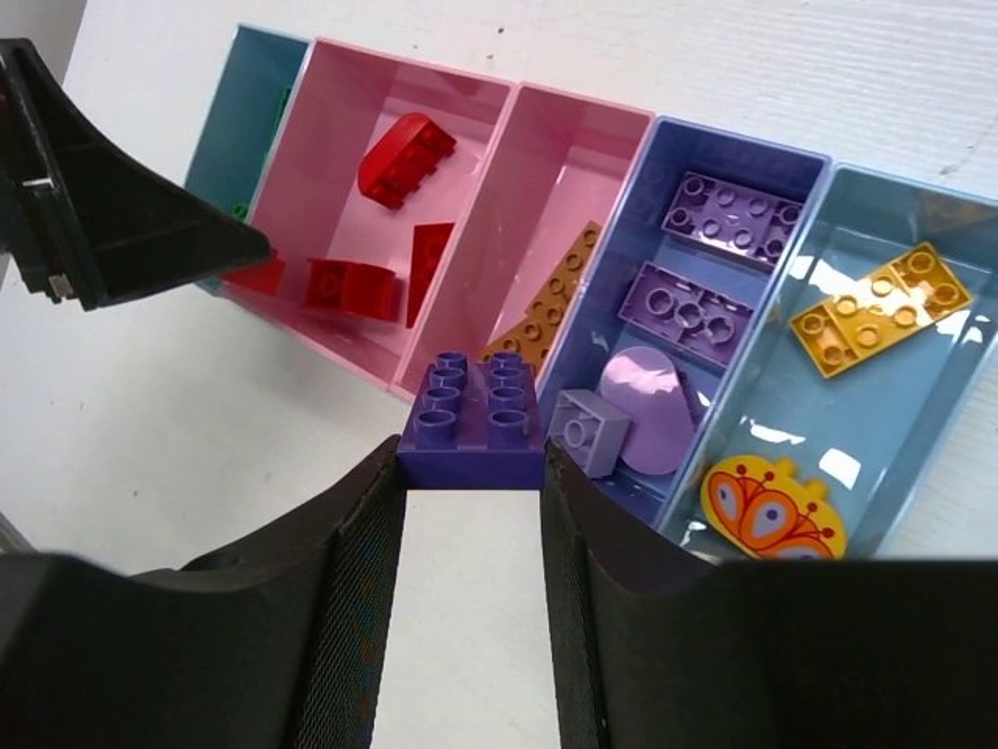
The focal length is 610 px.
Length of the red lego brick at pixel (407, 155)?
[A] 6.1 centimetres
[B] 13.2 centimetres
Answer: [A] 6.1 centimetres
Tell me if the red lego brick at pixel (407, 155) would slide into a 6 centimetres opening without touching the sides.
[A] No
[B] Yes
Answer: [B] Yes
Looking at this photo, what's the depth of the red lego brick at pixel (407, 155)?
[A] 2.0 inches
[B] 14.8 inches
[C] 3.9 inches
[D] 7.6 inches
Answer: [B] 14.8 inches
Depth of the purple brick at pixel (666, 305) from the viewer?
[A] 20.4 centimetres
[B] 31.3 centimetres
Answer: [B] 31.3 centimetres
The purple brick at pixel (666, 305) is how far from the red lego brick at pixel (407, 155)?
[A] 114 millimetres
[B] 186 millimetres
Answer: [B] 186 millimetres
